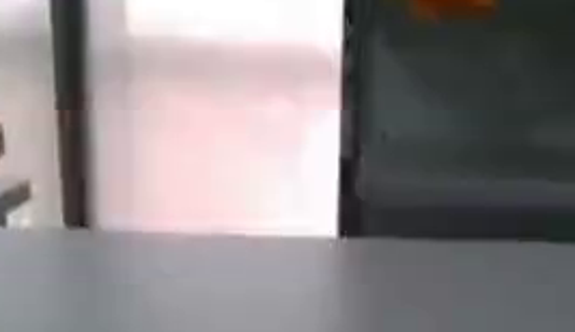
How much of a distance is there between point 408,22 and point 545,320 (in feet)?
3.641

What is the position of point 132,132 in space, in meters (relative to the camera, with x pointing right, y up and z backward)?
(-0.368, 0.080, -1.855)

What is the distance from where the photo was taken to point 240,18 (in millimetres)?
1740

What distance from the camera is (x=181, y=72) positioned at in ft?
5.907

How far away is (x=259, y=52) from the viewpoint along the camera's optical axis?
5.719ft

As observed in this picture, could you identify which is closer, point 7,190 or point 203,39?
point 7,190

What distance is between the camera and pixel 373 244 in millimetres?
636

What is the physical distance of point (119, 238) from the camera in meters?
0.659

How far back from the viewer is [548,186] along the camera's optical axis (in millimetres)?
1166

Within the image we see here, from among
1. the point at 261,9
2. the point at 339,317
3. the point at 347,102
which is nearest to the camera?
the point at 339,317

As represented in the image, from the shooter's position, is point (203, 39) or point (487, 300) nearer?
point (487, 300)

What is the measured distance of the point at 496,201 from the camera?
1168 mm

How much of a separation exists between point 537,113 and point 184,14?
863 millimetres

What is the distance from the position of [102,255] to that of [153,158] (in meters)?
1.256

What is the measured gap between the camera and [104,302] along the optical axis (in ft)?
1.664

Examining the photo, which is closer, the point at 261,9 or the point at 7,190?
the point at 7,190

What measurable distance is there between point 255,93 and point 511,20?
0.636 metres

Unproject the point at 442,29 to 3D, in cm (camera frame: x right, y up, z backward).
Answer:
(33.0, 28.9, -148.3)

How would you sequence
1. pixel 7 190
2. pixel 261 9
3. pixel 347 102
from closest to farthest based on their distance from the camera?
1. pixel 7 190
2. pixel 347 102
3. pixel 261 9

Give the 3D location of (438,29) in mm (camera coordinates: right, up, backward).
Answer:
(321, 289, -1484)

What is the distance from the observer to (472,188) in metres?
1.173

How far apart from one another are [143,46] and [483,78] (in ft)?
2.715

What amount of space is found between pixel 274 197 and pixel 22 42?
71.3cm
